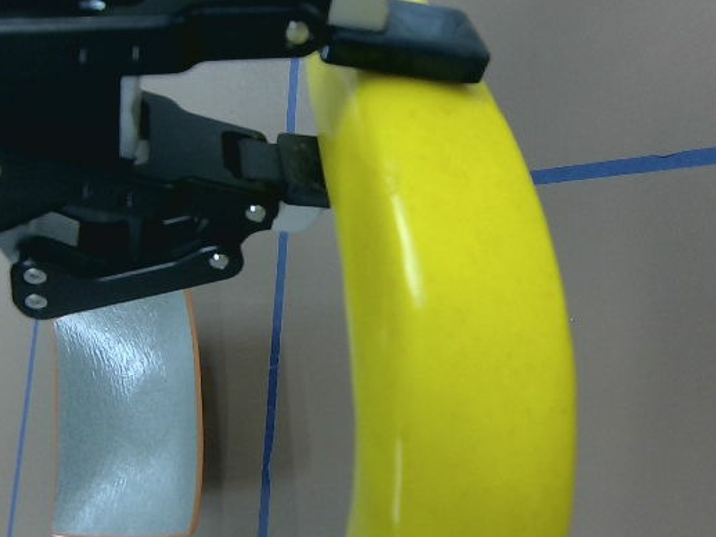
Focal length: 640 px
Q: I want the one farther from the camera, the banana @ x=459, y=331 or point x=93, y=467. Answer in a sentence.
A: Seen from the camera, of the banana @ x=459, y=331 and point x=93, y=467 the further one is point x=93, y=467.
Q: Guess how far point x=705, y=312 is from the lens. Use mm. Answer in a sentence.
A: The range from the camera to point x=705, y=312 is 359 millimeters.
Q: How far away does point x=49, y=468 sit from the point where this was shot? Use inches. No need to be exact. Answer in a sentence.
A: The depth of point x=49, y=468 is 29 inches.
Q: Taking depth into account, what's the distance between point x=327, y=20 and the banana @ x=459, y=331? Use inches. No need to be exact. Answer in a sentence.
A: The estimated distance from the banana @ x=459, y=331 to point x=327, y=20 is 3 inches.
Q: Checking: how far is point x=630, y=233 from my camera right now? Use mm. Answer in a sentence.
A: From where the picture was taken, point x=630, y=233 is about 387 millimeters away.
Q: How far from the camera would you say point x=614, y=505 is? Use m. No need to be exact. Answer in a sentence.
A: The estimated depth of point x=614, y=505 from the camera is 0.37 meters.
